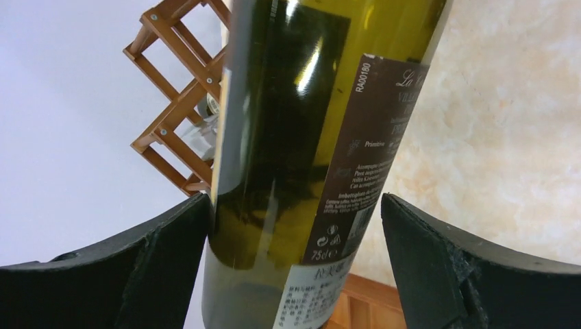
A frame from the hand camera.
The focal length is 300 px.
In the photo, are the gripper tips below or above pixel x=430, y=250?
Above.
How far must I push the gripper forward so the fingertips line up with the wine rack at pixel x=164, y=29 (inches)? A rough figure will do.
12 inches.
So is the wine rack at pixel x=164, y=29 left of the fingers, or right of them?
Left.
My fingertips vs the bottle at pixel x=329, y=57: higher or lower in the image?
Lower.
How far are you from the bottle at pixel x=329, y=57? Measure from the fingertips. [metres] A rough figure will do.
0.08 metres.
